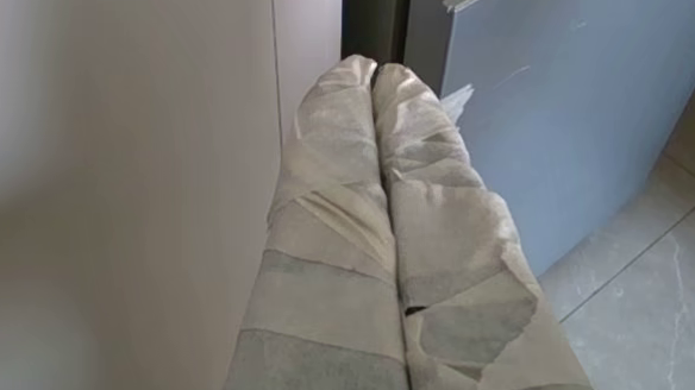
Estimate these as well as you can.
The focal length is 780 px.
1. From the camera's viewpoint, is the spot at 125,208 closer in than the spot at 551,182? Reply YES or NO.
YES
2. How far is the spot at 624,60 from where the picture was taken, in cm?
88.0 cm
3. which is nearer, the spot at 692,134 or the spot at 236,62
The spot at 236,62
